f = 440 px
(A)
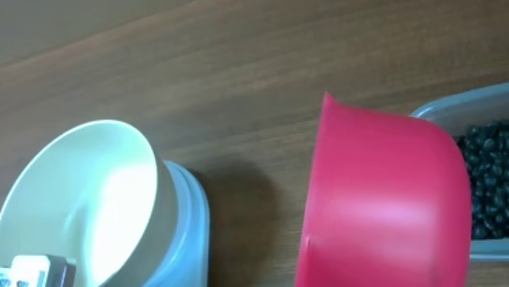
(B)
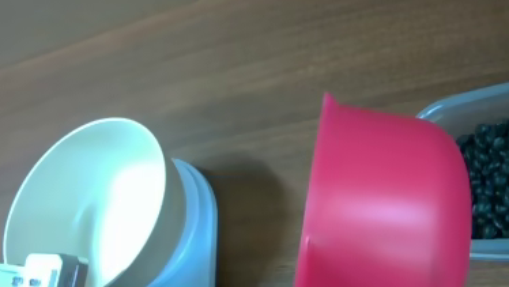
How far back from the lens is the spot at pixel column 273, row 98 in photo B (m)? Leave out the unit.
0.478
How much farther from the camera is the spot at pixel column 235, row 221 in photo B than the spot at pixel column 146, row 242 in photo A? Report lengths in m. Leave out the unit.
0.089
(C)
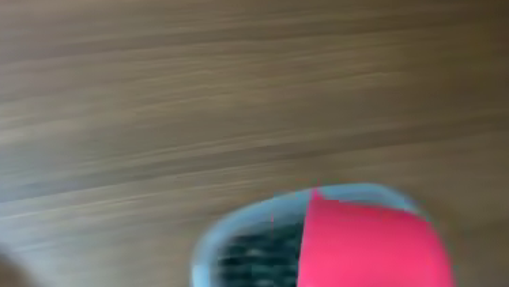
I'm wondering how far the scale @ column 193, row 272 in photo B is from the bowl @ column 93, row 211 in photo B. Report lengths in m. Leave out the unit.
0.130
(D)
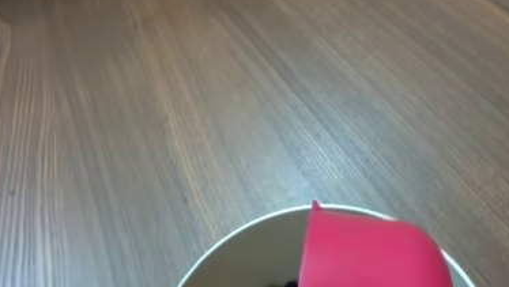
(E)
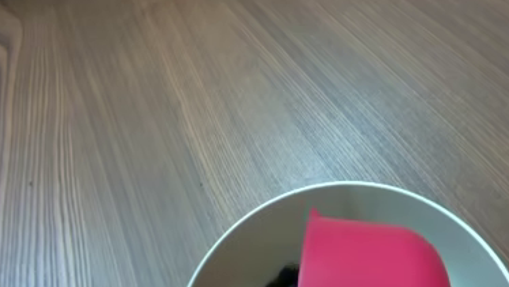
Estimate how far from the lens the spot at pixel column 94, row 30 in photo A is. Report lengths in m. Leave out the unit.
0.665
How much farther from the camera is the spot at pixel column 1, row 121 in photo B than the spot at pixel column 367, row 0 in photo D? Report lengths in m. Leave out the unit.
0.159
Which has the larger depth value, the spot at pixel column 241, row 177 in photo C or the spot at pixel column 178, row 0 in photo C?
spot at pixel column 178, row 0 in photo C
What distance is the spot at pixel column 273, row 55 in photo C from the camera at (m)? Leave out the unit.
0.425
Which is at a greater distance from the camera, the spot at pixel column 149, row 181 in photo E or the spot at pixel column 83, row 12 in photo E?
spot at pixel column 83, row 12 in photo E
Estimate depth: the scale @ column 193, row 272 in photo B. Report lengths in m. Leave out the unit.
0.393
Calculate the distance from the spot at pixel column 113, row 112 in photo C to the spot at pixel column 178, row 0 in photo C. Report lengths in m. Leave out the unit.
0.130
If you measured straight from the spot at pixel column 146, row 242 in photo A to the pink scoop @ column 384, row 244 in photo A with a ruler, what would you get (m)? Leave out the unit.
0.264
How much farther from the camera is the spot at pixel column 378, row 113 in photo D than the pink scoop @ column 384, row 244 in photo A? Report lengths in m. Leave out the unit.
0.301
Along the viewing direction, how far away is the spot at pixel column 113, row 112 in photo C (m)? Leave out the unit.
0.410
